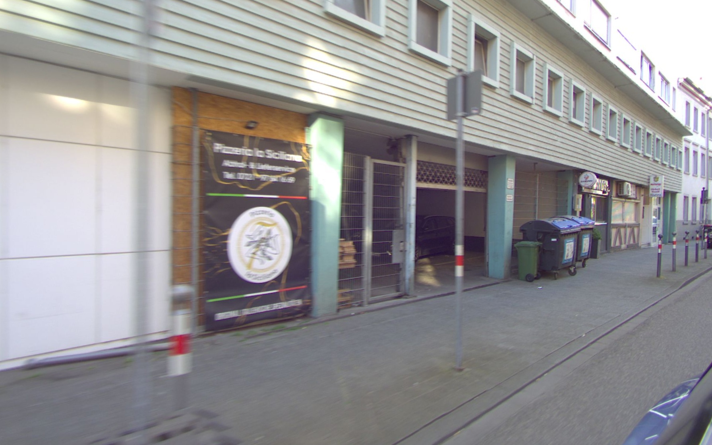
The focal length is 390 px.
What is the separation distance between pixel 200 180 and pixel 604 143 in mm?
14405

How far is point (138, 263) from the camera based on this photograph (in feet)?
15.0

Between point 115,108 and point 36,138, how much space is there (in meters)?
0.81

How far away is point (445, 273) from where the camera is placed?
10.6m

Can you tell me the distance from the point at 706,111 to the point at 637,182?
1816 cm

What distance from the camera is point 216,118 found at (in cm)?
504

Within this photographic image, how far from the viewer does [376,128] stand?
722 cm

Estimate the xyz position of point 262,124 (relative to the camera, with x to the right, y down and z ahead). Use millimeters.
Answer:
(-1320, -1322, 5496)

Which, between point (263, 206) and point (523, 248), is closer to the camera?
point (263, 206)

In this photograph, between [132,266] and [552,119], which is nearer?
[132,266]

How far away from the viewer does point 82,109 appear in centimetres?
415

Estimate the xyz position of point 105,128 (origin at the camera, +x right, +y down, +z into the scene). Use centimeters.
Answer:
(-279, -101, 431)

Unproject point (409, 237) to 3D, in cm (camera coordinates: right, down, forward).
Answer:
(101, 27, 763)

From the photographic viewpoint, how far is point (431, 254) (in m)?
14.4

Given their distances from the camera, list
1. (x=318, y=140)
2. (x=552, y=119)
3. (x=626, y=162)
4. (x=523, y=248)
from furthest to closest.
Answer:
(x=626, y=162) > (x=552, y=119) > (x=523, y=248) > (x=318, y=140)

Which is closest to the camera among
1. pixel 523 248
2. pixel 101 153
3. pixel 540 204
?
pixel 101 153

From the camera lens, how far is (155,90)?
5.56 ft

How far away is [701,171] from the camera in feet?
92.1

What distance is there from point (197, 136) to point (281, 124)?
4.26 feet

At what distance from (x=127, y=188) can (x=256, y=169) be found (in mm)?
1537

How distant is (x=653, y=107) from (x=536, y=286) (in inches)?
606

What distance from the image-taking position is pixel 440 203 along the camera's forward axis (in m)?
17.2

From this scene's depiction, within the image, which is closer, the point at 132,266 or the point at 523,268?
the point at 132,266
